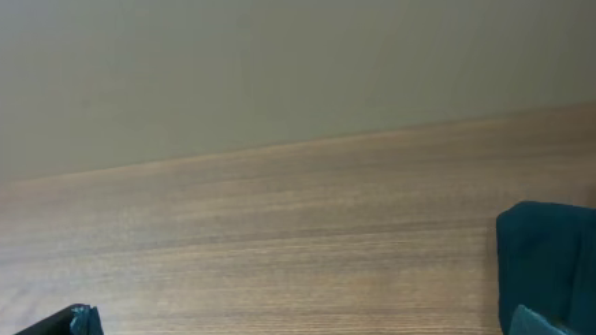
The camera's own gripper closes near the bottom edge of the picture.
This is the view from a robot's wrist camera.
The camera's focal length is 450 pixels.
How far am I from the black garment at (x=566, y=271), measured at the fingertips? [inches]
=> Looks like 10.3 in.
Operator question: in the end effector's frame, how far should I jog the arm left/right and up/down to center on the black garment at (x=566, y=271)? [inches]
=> Shift 6.7 in to the right and 4.4 in down.
